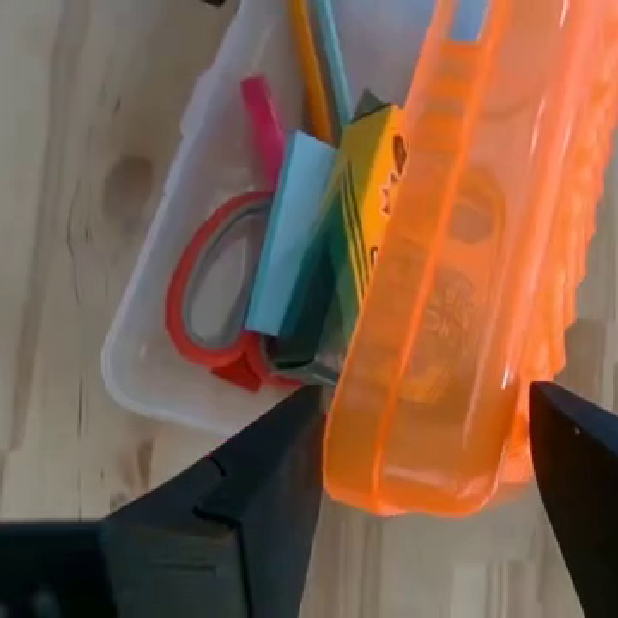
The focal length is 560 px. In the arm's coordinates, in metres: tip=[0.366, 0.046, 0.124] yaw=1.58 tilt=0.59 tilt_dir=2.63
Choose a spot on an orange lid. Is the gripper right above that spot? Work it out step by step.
Orange lid: pixel (483, 241)
Going straight down, the gripper lands at: (433, 405)
Gap right in the picture ≈ 0.003 m
Gap up in the picture ≈ 0.029 m
Picture right, in the arm's axes = (cos(yaw), sin(yaw)) = (cos(1.58), sin(1.58)) = (-0.009, 1.000)
Picture up, in the arm's axes = (-sin(yaw), cos(yaw)) = (-1.000, -0.009)
Move = gap right × picture right + gap up × picture up = 0.003 × (-0.009, 1.000) + 0.029 × (-1.000, -0.009) = (-0.029, 0.003) m
Goal = tip + move = (0.366, 0.046) + (-0.029, 0.003) = (0.337, 0.049) m
Distance to move = √((-0.029)² + 0.003²) = 0.029 m
Lined up (within 0.02 m)? 0.029 ≥ 0.02, so no
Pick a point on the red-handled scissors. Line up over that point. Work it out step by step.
Red-handled scissors: pixel (208, 282)
Going straight down, the gripper lands at: (433, 405)
Gap right in the picture ≈ -0.041 m
Gap up in the picture ≈ 0.046 m
Picture right, in the arm's axes = (cos(yaw), sin(yaw)) = (cos(1.58), sin(1.58)) = (-0.009, 1.000)
Picture up, in the arm's axes = (-sin(yaw), cos(yaw)) = (-1.000, -0.009)
Move = gap right × picture right + gap up × picture up = -0.041 × (-0.009, 1.000) + 0.046 × (-1.000, -0.009) = (-0.046, -0.041) m
Goal = tip + move = (0.366, 0.046) + (-0.046, -0.041) = (0.320, 0.005) m
Distance to move = √((-0.046)² + (-0.041)²) = 0.062 m
Lined up before the move (within 0.02 m)? 0.062 ≥ 0.02, so no
